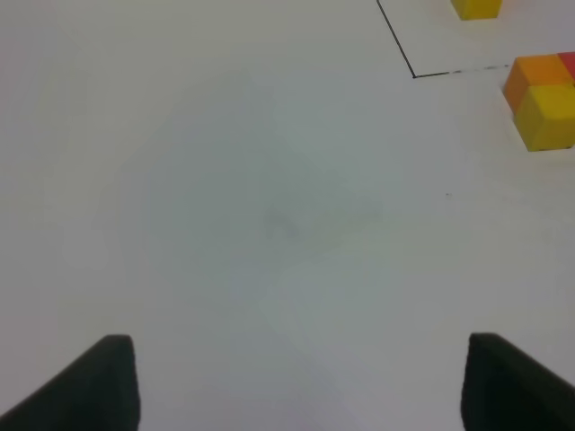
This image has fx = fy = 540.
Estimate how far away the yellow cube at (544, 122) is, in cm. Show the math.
Physical size ≈ 5.3 cm
Edge pixels: (544, 85), (544, 149)
Size in pixels = 149 - 85 = 64 px
Depth = focal length · physical size / size in pixels = 540 · 5.3 / 64 = 44.7 cm
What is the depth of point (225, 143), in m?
0.486
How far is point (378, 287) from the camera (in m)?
0.398
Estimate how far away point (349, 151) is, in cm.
47.7
